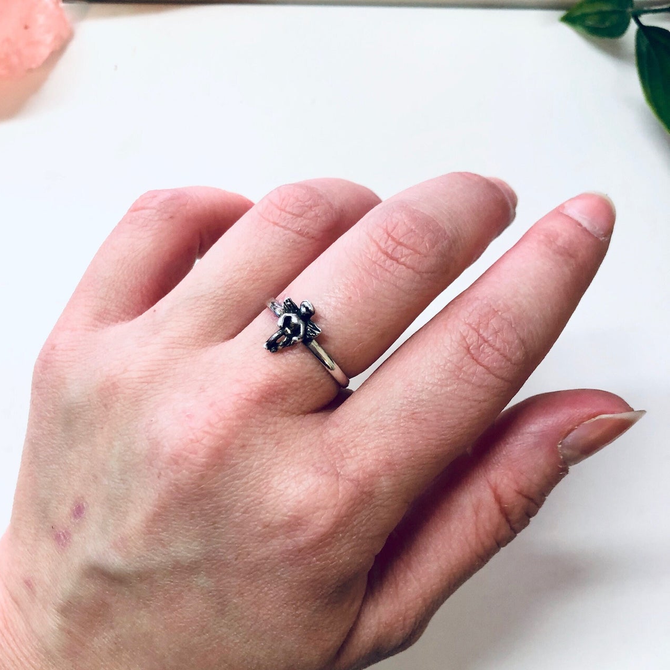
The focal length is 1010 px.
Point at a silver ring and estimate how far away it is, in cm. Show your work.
Location: (302, 333)
Edges: (270, 299), (347, 384)
Size in pixels = √((347 - 270)² + (384 - 299)²) = 115 px
Physical size ≈ 2.0 cm
Depth = focal length × physical size / size in pixels = 1010 × 2.0 / 115 = 17.6 cm
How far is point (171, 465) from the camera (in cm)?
17.8
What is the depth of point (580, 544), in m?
0.220
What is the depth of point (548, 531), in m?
0.221
